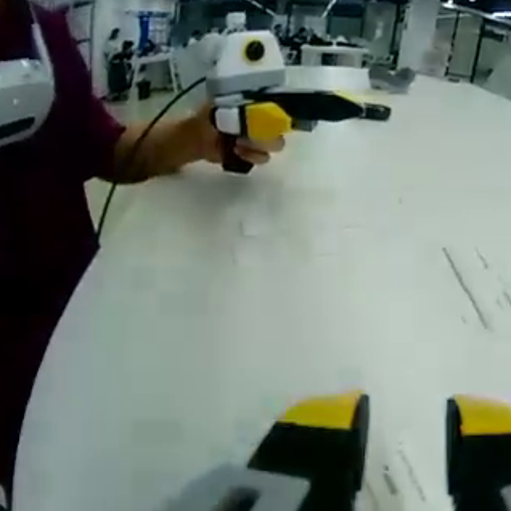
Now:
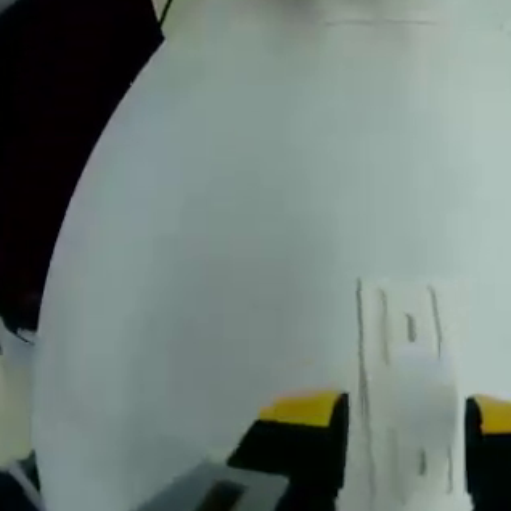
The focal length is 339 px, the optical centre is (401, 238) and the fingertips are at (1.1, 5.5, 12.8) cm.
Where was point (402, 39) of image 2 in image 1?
[309, 242]
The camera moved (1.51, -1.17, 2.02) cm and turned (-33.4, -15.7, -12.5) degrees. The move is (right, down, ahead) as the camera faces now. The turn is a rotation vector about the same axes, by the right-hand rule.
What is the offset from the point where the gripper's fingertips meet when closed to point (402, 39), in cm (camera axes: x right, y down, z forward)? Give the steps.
In image 1: (309, 242)
Lens distortion: too large to triangulate
Estimated depth: about 22.2 cm
Right of the camera: about 0.1 cm
Down from the camera: about -14.9 cm
From the fingertips = (right, down, depth) - fingertips = (0.1, -14.9, 22.2) - (1.1, 5.5, 12.8) = (-1.0, -20.4, 9.4) cm
Between the fingers? no
